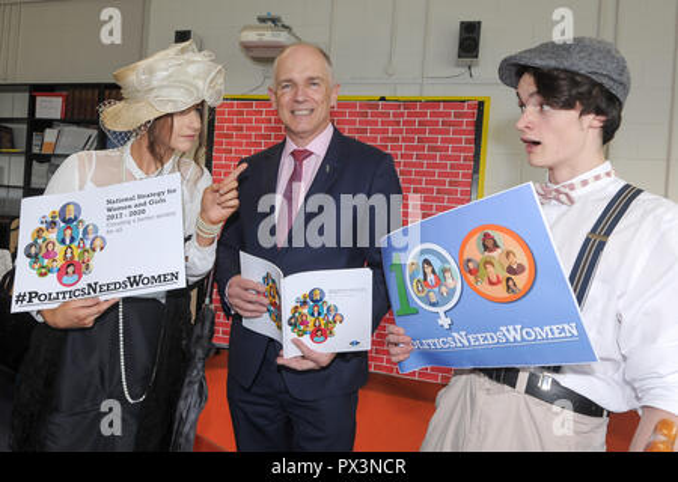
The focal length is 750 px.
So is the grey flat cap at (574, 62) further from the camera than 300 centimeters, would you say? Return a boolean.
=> False
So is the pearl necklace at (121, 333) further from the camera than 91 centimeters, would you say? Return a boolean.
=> True
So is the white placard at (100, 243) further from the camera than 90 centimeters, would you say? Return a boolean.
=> True
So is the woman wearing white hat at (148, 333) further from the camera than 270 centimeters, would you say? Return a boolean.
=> False
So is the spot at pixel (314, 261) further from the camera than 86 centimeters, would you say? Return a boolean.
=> True
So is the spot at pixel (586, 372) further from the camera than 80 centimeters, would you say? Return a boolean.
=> True
